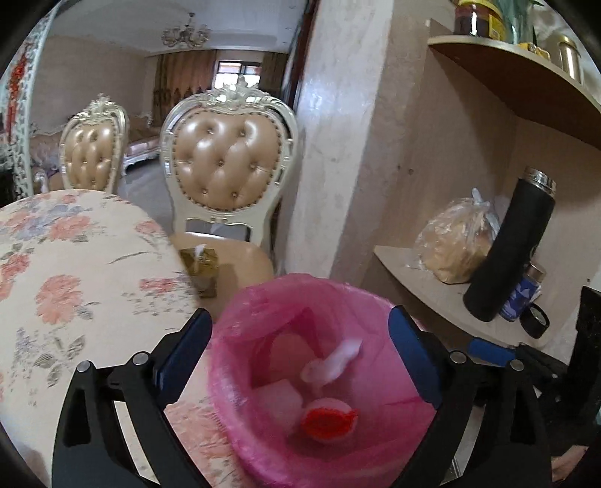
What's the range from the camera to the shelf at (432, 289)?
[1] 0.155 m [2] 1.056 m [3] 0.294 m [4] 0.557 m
3

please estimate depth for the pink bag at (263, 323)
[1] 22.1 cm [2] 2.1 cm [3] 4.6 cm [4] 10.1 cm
1

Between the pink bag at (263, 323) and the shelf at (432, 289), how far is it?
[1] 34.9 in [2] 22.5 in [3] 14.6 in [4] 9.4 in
4

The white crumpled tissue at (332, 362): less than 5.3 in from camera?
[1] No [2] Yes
1

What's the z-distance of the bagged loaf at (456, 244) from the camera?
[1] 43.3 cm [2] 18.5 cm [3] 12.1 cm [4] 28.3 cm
4

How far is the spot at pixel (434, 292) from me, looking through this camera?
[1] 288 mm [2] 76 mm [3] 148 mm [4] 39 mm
1

